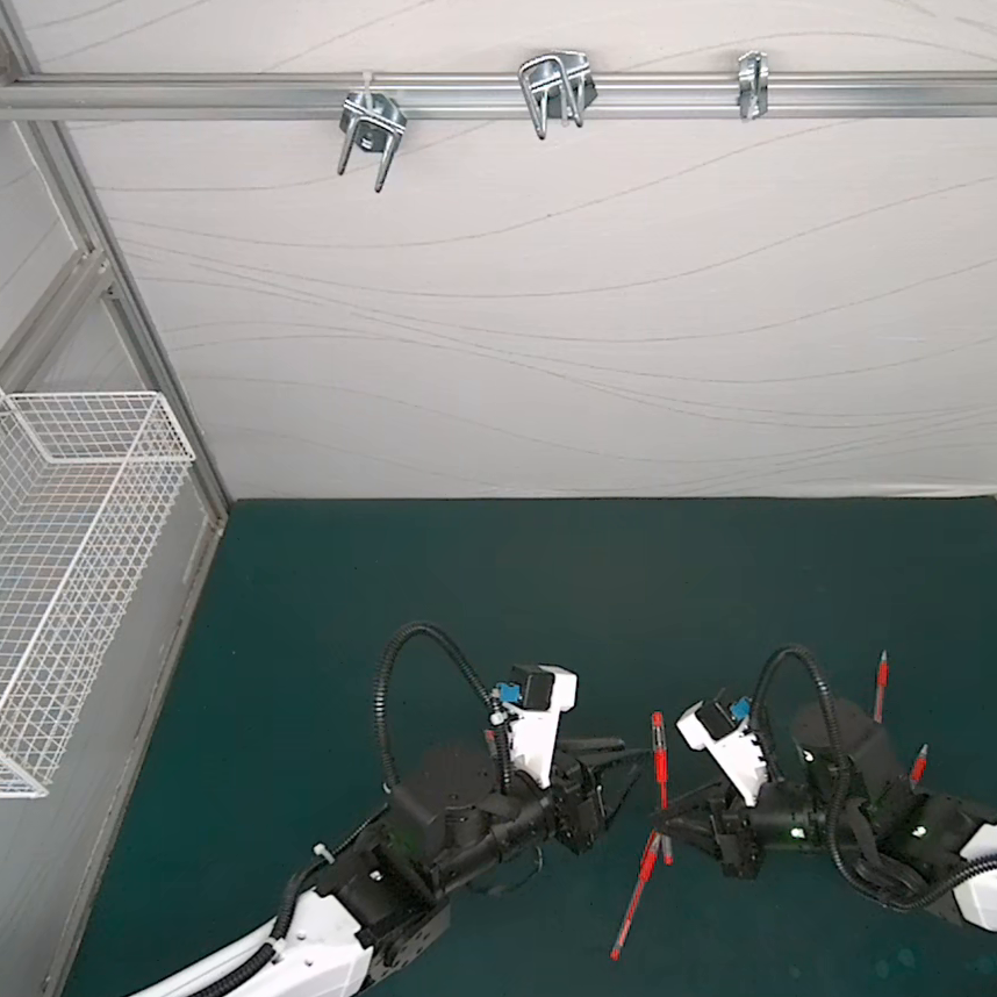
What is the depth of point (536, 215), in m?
0.936
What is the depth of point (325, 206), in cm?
93.0
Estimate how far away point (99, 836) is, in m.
0.970
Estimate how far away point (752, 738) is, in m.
0.715
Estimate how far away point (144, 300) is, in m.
1.010
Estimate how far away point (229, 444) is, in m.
1.184
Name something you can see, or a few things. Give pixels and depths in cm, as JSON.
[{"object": "small metal bracket", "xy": [754, 100], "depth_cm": 79.7}]
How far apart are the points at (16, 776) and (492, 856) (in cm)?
33.4
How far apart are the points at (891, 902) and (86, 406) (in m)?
0.800
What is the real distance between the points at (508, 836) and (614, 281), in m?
0.658
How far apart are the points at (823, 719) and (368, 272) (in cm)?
73.2
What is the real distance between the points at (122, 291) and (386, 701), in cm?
71.1
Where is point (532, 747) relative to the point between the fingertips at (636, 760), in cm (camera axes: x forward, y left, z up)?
-7.5, 8.6, 2.6
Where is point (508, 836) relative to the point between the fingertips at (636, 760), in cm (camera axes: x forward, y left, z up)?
-9.4, 10.3, -3.8
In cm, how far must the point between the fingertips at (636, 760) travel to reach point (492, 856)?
16.1
